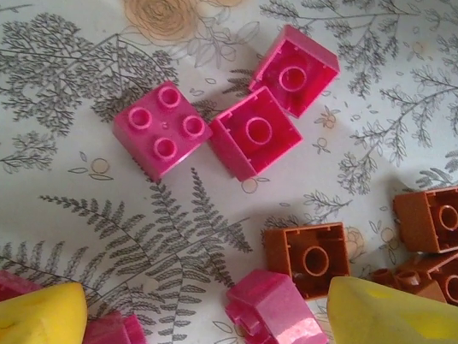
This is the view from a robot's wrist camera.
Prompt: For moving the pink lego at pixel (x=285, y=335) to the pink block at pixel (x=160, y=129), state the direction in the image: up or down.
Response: up

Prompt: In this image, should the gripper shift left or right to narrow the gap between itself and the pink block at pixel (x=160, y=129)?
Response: left

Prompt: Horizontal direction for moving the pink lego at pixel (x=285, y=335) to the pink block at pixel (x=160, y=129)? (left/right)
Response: left

